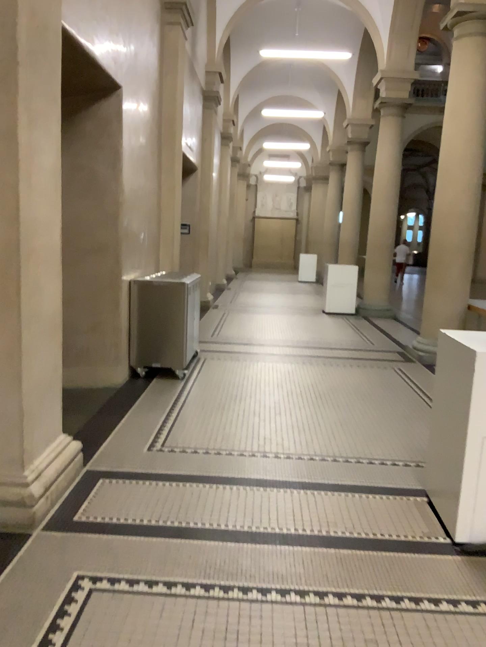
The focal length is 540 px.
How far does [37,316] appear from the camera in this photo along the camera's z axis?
2732mm

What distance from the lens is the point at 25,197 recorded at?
8.43 feet

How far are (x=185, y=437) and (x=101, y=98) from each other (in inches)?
119

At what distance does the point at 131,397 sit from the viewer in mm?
4918

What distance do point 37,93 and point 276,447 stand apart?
264 centimetres

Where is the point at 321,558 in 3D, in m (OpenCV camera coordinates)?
(0.36, 1.10, 2.53)

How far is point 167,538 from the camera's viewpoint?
2646 millimetres

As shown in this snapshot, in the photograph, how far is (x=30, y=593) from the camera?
2.20 metres

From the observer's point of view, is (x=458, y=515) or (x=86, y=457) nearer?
(x=458, y=515)

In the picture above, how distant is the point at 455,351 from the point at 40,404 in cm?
220

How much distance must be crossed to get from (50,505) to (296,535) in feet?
4.21

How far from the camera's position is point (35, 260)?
105 inches

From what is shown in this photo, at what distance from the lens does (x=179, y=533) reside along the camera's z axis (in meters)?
2.70

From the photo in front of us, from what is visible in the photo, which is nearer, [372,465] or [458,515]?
[458,515]

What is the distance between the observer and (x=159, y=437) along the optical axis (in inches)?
156

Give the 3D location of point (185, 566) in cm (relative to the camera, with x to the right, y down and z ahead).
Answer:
(-26, 109, 243)

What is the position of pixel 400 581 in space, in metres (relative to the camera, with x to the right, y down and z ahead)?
(0.69, 1.14, 2.39)

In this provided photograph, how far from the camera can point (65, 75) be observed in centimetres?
411

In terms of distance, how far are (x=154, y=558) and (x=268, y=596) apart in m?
0.56

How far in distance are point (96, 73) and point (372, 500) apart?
3.71m
